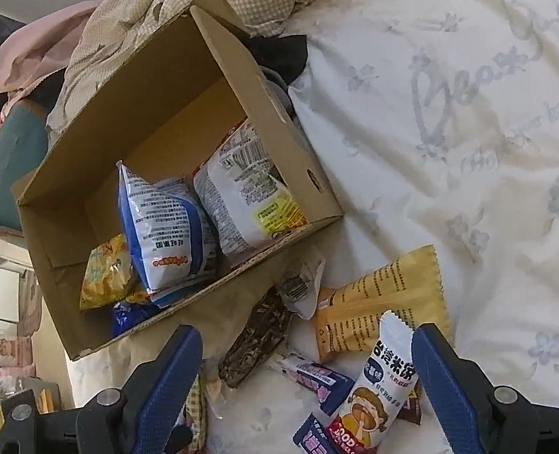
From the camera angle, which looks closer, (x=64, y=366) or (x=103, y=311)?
(x=103, y=311)

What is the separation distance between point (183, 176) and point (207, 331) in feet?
0.494

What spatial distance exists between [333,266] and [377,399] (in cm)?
10.4

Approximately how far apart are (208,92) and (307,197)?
18.6 cm

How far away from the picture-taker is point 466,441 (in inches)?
2.29

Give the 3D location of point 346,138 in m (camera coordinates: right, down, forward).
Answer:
(0.055, -0.075, 0.270)

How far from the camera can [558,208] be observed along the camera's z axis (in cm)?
15.0

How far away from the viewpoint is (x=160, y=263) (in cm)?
21.9

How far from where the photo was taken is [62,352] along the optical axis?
1.462 m

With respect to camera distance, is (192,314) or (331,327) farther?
(192,314)

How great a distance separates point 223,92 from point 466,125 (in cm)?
21.6

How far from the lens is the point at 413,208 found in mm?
218

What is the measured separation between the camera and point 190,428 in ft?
0.810

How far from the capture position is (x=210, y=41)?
189mm

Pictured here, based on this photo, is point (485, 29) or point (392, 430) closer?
point (392, 430)

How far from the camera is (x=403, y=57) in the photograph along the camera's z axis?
256 millimetres

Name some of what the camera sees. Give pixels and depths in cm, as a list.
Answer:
- dark bar [258, 339]: 24.4 cm
- rice cake packet [377, 401]: 16.6 cm
- orange packet [383, 308]: 18.7 cm
- blue bag [162, 227]: 22.9 cm
- cardboard box [190, 183]: 30.9 cm
- white bag [246, 192]: 25.1 cm

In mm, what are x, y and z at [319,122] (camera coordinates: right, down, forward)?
(36, -96, 294)
